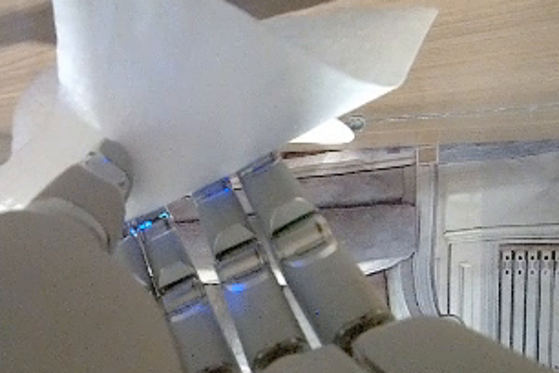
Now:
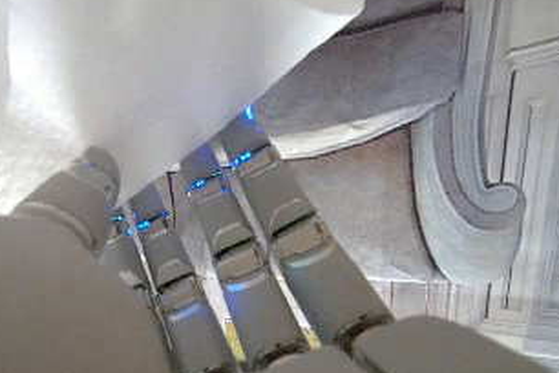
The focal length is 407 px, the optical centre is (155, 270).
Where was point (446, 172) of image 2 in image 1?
[411, 304]
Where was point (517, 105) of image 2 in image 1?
[454, 265]
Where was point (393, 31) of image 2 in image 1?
[371, 211]
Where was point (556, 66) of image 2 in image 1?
[475, 244]
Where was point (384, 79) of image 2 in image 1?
[367, 239]
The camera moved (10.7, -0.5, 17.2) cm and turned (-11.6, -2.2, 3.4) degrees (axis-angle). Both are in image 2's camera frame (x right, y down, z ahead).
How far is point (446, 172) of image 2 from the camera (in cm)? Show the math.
Same point in image 1: (411, 304)
Lens distortion: small, but non-square pixels can throw off triangulation
Depth by eye ≈ 43.0 cm
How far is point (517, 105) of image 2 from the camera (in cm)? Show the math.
Same point in image 1: (454, 265)
Lens distortion: small, but non-square pixels can throw off triangulation
Depth by eye ≈ 38.8 cm
